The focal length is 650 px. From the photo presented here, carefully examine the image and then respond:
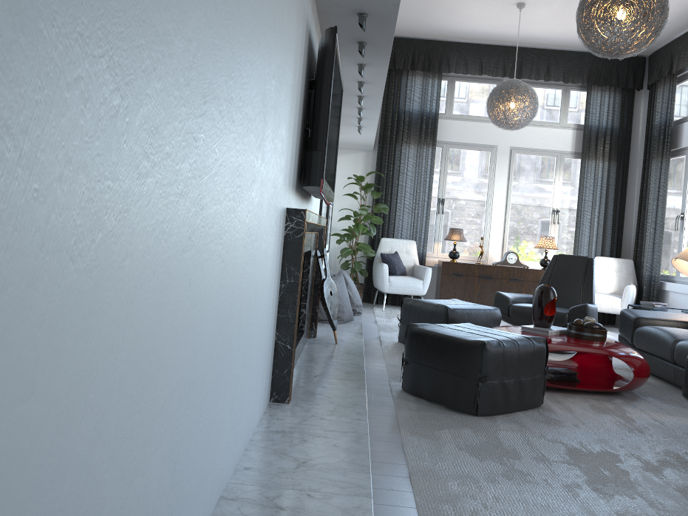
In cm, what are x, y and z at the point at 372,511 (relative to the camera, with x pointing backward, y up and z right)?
(-166, -63, 7)

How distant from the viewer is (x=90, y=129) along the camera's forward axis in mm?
673

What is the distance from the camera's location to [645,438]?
3097 millimetres

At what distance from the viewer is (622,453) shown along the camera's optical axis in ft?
9.33

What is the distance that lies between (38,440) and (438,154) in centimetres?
779

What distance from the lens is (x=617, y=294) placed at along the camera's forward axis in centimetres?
776

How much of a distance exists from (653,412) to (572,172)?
5.02 meters

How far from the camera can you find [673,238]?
730cm

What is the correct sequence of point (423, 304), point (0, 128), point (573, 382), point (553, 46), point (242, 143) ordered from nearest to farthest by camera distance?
point (0, 128) → point (242, 143) → point (573, 382) → point (423, 304) → point (553, 46)

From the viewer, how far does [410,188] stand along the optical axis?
26.2 ft

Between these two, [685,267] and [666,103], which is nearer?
[685,267]

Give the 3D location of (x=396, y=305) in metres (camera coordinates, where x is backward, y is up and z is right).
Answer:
(-8.05, -0.58, 0.64)

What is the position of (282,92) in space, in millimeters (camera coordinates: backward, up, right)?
(-2133, 547, -202)

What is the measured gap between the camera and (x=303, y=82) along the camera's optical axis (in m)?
2.76

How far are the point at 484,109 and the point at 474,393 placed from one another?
221 inches

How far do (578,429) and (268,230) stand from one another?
1950mm

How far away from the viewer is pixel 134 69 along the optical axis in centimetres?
78

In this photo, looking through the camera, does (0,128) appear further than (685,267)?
No

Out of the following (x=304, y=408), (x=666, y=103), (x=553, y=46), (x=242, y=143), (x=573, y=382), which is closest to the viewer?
(x=242, y=143)

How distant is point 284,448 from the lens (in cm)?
207

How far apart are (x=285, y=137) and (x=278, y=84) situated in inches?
12.9

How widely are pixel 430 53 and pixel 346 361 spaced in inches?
214

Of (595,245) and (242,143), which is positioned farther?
(595,245)
